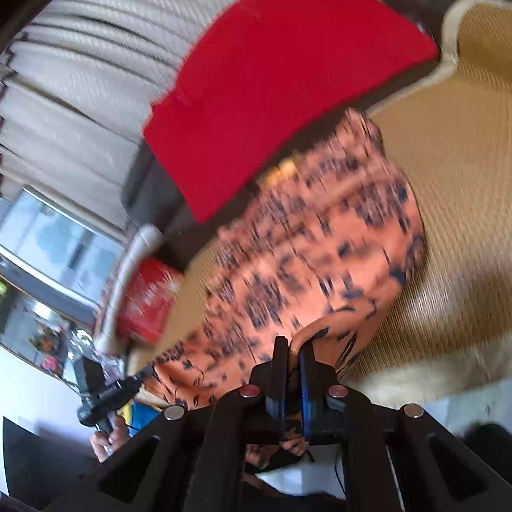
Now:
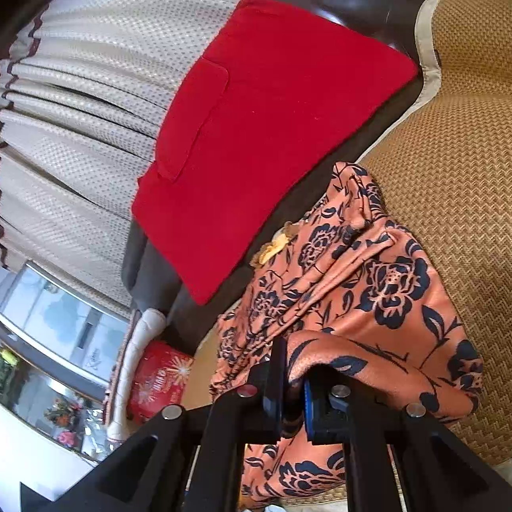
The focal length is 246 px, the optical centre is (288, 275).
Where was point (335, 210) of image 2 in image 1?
[341, 145]
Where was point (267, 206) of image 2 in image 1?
[279, 138]
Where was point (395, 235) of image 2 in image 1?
[389, 171]
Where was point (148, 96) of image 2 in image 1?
[174, 28]
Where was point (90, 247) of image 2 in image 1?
[92, 169]
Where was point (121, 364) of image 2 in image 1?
[115, 278]
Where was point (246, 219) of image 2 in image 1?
[257, 147]
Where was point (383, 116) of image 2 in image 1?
[397, 82]
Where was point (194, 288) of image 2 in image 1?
[196, 207]
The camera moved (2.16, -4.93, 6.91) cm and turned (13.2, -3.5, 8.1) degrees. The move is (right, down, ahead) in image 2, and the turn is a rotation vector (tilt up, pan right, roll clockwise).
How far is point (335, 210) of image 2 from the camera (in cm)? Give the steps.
In image 1: (341, 145)
Lens distortion: too large to triangulate
Depth ≈ 32.3 cm
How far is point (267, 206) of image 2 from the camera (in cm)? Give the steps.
In image 1: (279, 138)
Lens distortion: too large to triangulate
Depth ≈ 55.9 cm
